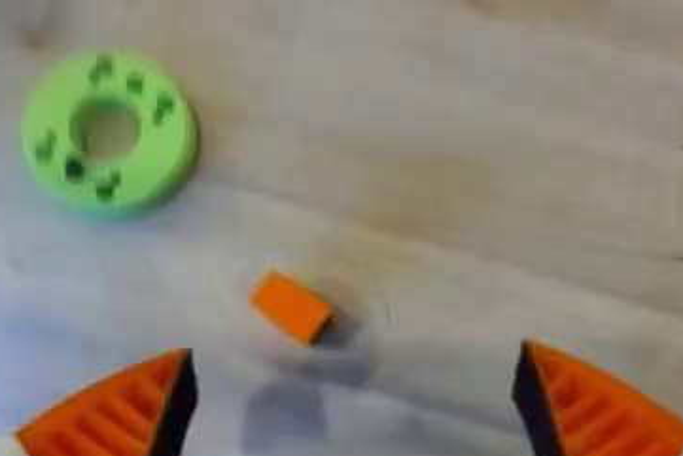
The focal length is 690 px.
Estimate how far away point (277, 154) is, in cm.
38.3
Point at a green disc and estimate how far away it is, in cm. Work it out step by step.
Position in the image: (114, 186)
Edges: (21, 134), (195, 134)
Span in pixels = 195 - 21 = 174 px
Actual span ≈ 9.1 cm
Depth = focal length * actual span / span in pixels = 690 * 9.1 / 174 = 36.1 cm
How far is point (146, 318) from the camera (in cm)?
37.8
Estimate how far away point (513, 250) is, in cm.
38.3
